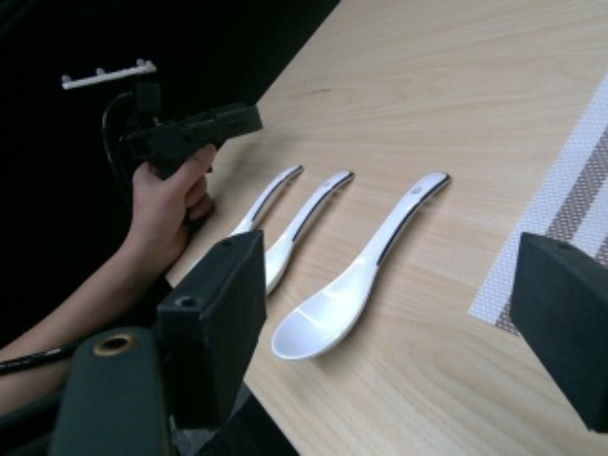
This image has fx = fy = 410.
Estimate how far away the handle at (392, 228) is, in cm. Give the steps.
True size ≈ 6.7 cm
Opposite edges: (365, 261), (440, 172)
Size in the image = √((440 - 365)² + (261 - 172)²) = 116 px
Depth = focal length · true size / size in the image = 410 · 6.7 / 116 = 23.7 cm
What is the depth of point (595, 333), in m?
0.072
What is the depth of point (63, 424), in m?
0.050
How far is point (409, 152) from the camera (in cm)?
27.9
